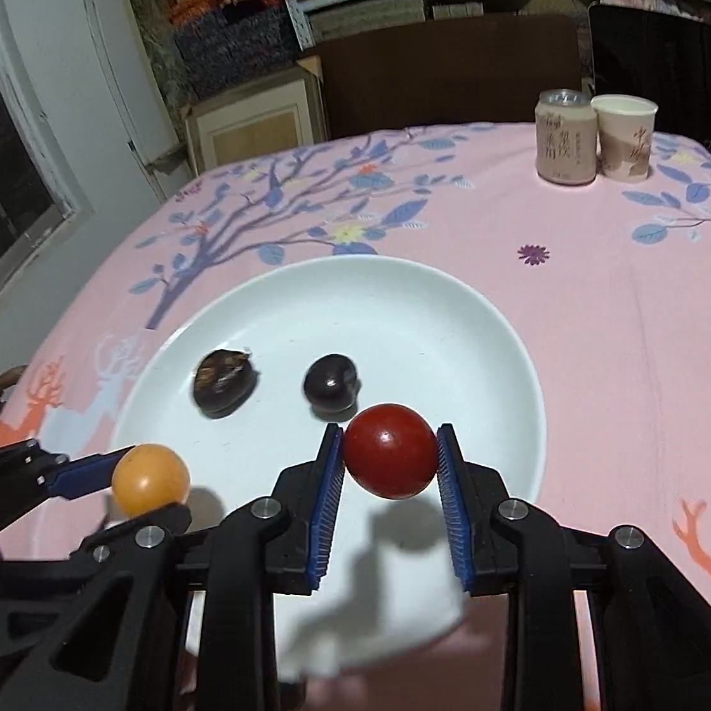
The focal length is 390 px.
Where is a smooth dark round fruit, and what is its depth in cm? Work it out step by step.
Position in the image: (330, 381)
Opposite edges: (323, 356), (337, 412)
Size in pixels = sqrt((337 - 323)**2 + (412 - 356)**2) = 58 px
True size ~ 3.2 cm
Distance from the camera = focal length * true size / size in pixels = 390 * 3.2 / 58 = 21.5 cm
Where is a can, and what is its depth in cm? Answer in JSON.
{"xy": [566, 117], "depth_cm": 30.0}
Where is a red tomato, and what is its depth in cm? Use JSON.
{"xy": [390, 449], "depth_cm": 10.8}
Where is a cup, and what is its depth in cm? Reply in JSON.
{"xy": [626, 120], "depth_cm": 28.5}
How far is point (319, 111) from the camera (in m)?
1.138
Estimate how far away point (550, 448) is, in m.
0.187
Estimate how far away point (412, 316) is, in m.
0.251
